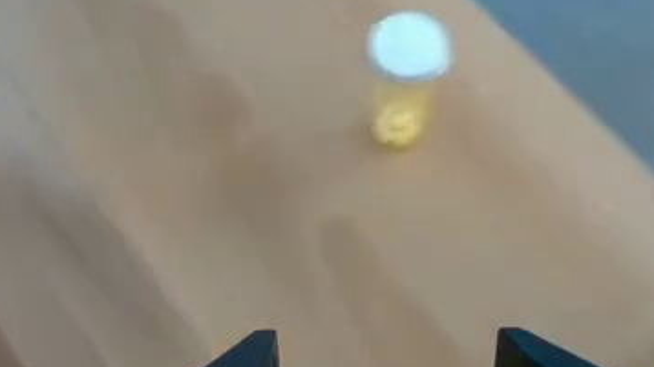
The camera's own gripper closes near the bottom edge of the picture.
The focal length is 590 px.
so is the yellow bottle at pixel x=408, y=37 left of the tool tip or what
(Y/N) -> N.
End effector frame, image vertical: up or down toward the yellow bottle at pixel x=408, y=37? -> Up.
how far ahead along the gripper direction is the yellow bottle at pixel x=408, y=37
Roughly is fine. Don't use digits. -> Twelve centimetres.
